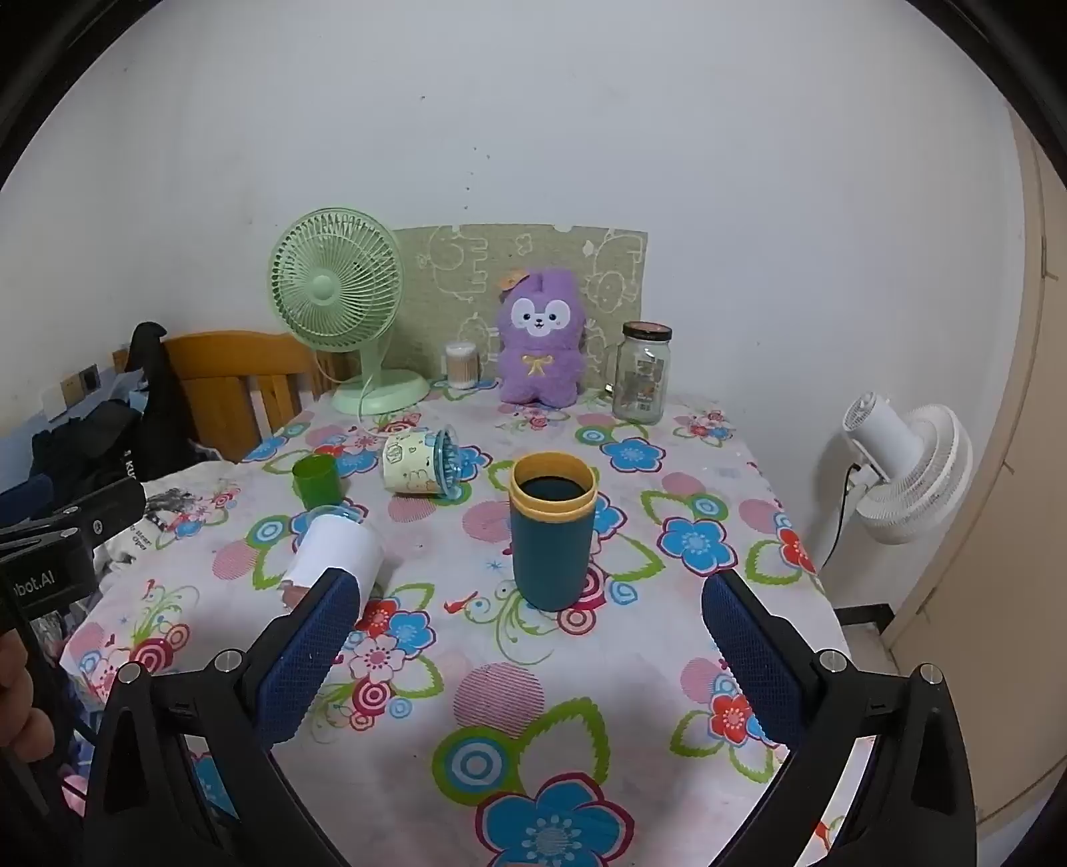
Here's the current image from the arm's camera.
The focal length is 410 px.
In terms of distance from the viewer, the plush is, compared with the teal cup, farther.
Sliding the teal cup over to the plush would move it in the image in this vertical direction: up.
